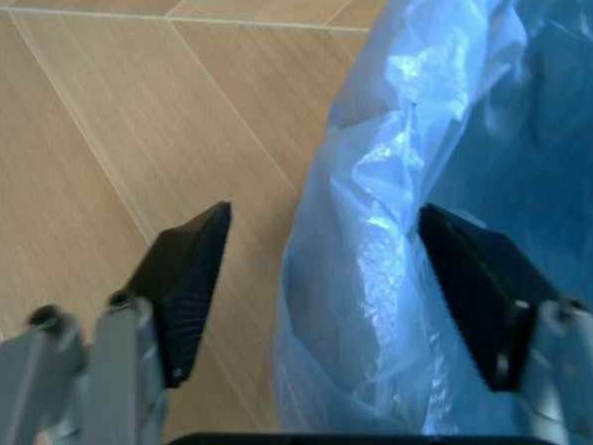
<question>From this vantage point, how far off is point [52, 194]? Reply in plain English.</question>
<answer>Around 31.4 centimetres.</answer>
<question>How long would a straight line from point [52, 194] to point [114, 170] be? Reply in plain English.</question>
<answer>It's about 6.0 centimetres.</answer>
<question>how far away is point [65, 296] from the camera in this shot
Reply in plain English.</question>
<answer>Point [65, 296] sits about 29.3 centimetres away.</answer>
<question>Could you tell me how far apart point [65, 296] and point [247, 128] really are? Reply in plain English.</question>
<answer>It's about 20.8 centimetres.</answer>
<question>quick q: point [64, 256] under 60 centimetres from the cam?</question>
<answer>Yep</answer>
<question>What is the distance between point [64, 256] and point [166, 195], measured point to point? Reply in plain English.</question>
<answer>It comes to 10.1 centimetres.</answer>
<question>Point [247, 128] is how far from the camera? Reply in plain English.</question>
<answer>Roughly 33.9 centimetres from the viewpoint.</answer>
